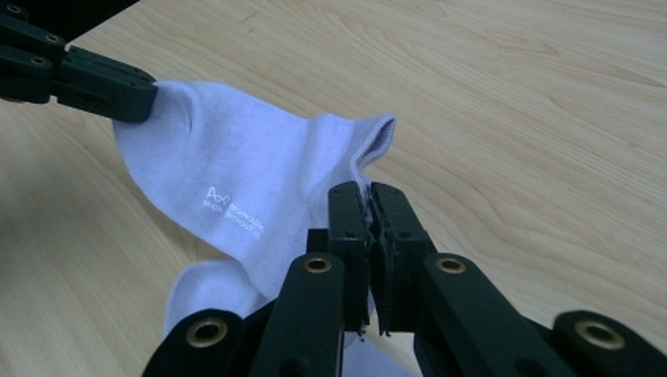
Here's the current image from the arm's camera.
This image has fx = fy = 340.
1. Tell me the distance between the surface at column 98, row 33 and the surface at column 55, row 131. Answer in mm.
143 mm
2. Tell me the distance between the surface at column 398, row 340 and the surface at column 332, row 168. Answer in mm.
95 mm
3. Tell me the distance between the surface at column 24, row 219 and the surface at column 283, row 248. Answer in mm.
224 mm
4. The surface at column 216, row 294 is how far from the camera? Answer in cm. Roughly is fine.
19 cm
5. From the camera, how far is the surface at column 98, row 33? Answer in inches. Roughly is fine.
15 in
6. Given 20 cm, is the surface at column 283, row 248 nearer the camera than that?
Yes
